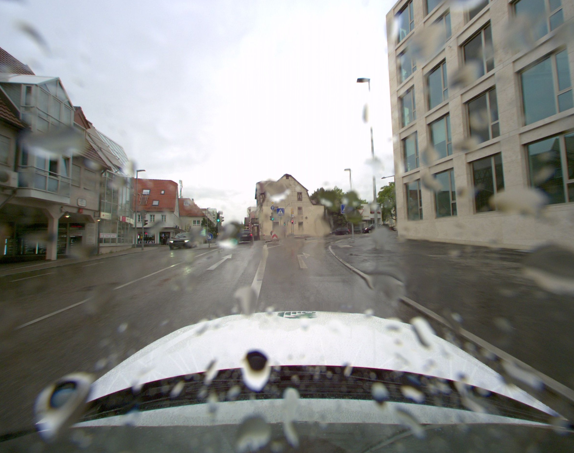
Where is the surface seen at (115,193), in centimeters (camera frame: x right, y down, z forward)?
(-1389, -268, 1952)

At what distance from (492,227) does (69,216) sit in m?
26.5

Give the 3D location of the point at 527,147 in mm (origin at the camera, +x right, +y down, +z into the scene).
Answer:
(12021, -3908, 11340)

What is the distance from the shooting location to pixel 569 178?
9.93 m

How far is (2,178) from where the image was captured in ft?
33.9

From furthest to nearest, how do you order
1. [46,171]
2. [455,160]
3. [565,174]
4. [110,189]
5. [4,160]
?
[110,189] > [455,160] > [46,171] > [4,160] > [565,174]

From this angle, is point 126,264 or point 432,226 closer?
point 126,264

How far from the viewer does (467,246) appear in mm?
12863

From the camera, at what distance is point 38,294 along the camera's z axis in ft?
19.5

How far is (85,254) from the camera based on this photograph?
1649cm

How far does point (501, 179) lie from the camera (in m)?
12.5

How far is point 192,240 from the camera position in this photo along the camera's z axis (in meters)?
18.1

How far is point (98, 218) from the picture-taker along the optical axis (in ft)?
54.4

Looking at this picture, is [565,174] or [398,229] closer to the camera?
[565,174]

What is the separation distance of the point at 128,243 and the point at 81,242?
4.99m

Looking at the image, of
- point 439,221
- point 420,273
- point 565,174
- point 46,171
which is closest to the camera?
point 420,273

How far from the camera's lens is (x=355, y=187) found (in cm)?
1926

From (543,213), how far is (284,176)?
40.6 metres

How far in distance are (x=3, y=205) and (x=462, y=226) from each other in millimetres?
23819

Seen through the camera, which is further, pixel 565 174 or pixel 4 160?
pixel 4 160

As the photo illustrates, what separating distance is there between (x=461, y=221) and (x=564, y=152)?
214 inches

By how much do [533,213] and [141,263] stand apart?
18391 mm

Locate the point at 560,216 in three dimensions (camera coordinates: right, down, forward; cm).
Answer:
(1202, -43, 1000)
